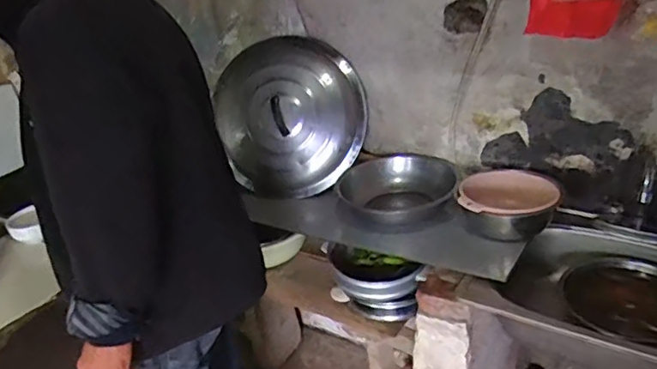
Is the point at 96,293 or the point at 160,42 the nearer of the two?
the point at 96,293

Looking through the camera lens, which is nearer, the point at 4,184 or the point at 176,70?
the point at 176,70

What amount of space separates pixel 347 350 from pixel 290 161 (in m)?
0.761

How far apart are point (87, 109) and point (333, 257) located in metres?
0.783

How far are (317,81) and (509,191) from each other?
0.551m

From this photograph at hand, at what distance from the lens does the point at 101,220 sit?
2.797ft

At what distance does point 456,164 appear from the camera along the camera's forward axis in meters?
1.403

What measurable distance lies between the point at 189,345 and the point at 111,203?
0.330m

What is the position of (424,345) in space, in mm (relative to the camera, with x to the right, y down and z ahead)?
(197, 331, 1149)

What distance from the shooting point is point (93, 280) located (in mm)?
857

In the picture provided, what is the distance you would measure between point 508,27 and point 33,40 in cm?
93.3

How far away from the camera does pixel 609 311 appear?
3.361 feet

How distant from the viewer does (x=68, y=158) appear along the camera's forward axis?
32.61 inches

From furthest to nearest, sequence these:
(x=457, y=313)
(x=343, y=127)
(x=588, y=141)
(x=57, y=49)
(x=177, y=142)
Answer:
1. (x=343, y=127)
2. (x=588, y=141)
3. (x=457, y=313)
4. (x=177, y=142)
5. (x=57, y=49)

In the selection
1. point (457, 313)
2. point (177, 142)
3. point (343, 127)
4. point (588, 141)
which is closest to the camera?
point (177, 142)

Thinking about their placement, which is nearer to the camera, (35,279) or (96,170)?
(96,170)

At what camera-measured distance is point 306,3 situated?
4.822ft

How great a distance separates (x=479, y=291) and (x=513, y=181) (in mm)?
323

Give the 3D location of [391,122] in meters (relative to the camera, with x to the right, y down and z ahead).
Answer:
(0.169, -0.167, 1.496)

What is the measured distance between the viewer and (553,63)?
1185mm

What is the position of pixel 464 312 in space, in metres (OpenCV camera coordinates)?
(0.257, 0.242, 1.054)

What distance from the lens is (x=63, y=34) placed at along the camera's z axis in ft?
2.579

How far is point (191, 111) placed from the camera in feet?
3.287
